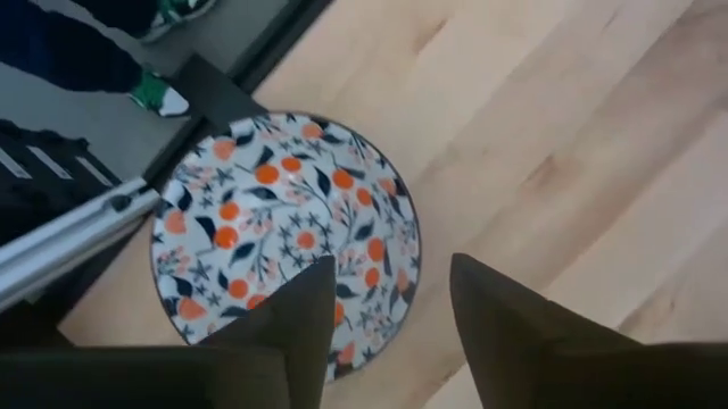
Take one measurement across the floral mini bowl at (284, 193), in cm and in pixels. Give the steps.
Physical size ≈ 11.7 cm
Opposite edges: (161, 206), (419, 272)
Size in the image = √((419 − 161)² + (272 − 206)²) = 266 px
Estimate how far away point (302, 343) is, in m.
0.066
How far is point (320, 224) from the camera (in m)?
0.199
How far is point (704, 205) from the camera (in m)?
0.197
